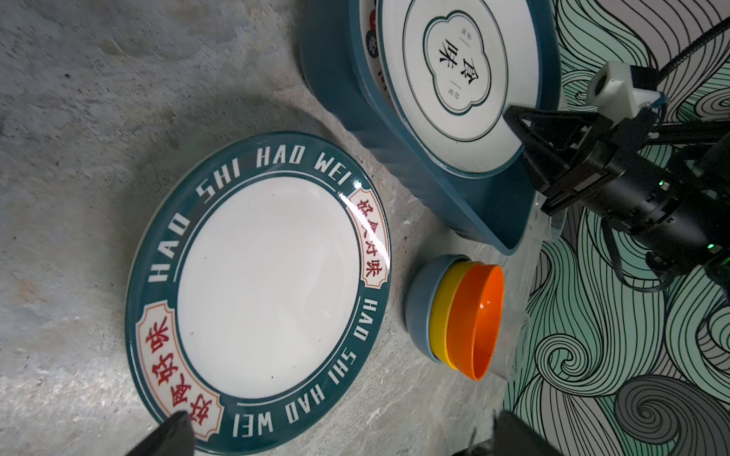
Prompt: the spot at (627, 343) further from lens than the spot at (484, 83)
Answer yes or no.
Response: Yes.

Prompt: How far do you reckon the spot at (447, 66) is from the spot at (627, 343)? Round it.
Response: Around 70 centimetres.

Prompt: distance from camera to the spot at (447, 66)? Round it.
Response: Around 30 centimetres.

